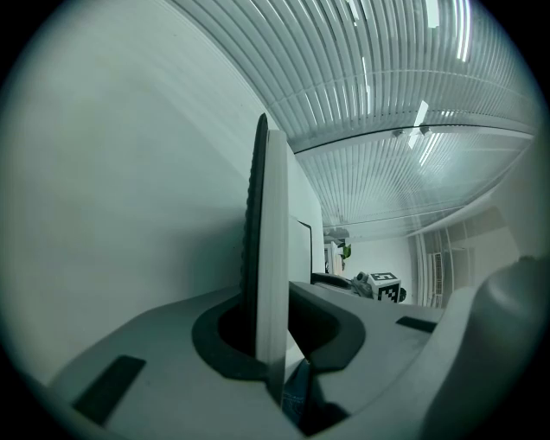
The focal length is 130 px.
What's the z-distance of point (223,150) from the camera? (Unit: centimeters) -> 14.9 centimeters
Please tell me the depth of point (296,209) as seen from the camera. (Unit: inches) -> 14.7 inches
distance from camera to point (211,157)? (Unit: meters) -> 0.134 meters
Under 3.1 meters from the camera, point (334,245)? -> yes
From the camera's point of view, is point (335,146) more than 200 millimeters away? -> yes
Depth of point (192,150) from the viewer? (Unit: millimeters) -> 113 millimeters
